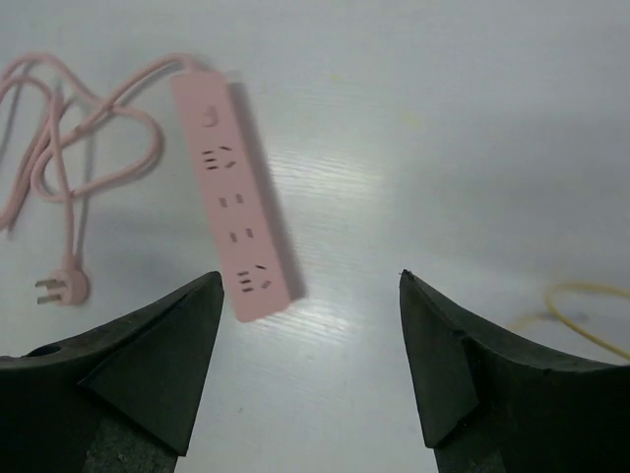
Which side of the pink power strip, left or right as the camera sees it, would you poke so that it slides closer to the plug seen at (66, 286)? Format: JSON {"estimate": "right"}
From the camera's perspective, if the gripper moves sideways to knock the plug aside, is the gripper side farthest from the plug its right or left? Format: JSON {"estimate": "right"}
Coming at the pink power strip from the side opposite the gripper: is that from the left or right in the image? Format: JSON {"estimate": "left"}
